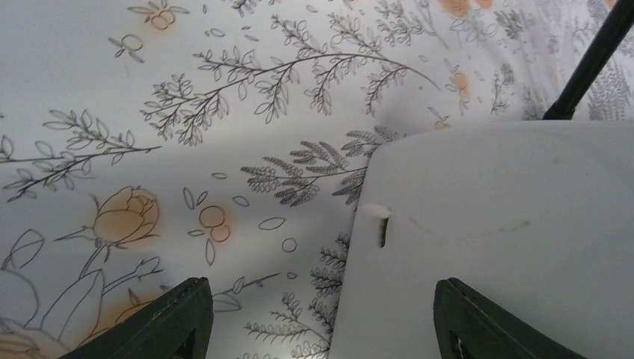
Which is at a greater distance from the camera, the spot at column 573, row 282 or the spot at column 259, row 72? spot at column 259, row 72
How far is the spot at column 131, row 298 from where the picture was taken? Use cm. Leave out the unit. 9.8
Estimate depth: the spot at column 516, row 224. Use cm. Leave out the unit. 9.8
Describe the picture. Black gripper fingers hover above a pale surface decorated with line-drawn leaves and flowers, beside a plain whitish object with a rounded corner and a thin black rod.
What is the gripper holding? Nothing visible
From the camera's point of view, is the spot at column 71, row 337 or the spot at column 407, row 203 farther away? spot at column 407, row 203
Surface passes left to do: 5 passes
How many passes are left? 5 passes
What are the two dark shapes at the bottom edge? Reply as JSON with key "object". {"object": "gripper fingers"}
